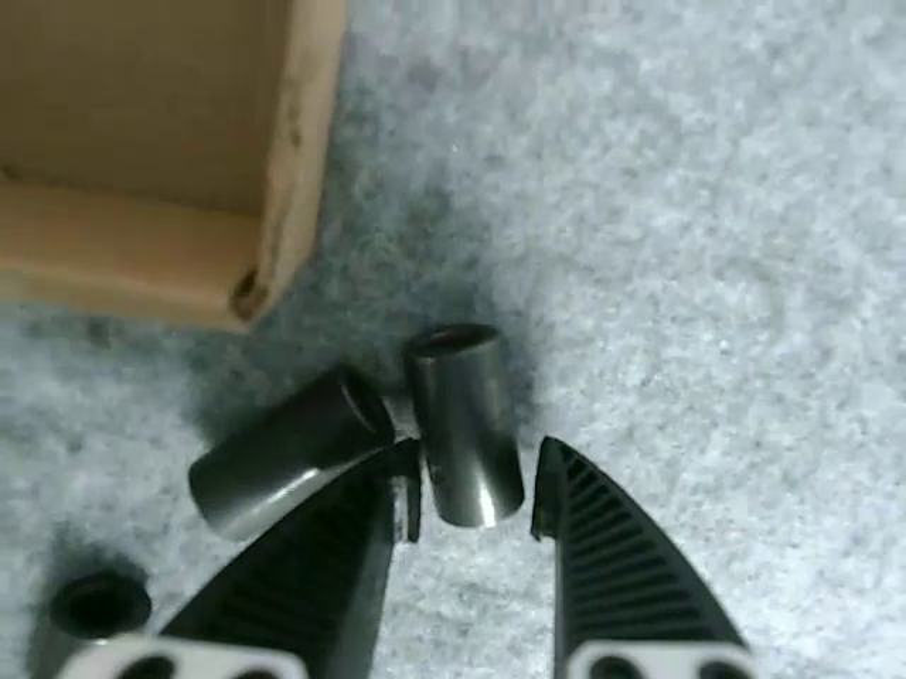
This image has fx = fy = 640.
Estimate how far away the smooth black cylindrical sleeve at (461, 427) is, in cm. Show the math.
Real size ≈ 1.6 cm
Edge pixels: (422, 434), (513, 418)
Size in the image = √((513 − 422)² + (434 − 418)²) = 92 px
Distance from the camera = focal length × real size / size in the image = 640 × 1.6 / 92 = 11.1 cm
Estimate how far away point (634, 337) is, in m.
0.125
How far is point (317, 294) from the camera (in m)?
0.118
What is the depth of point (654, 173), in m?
0.118
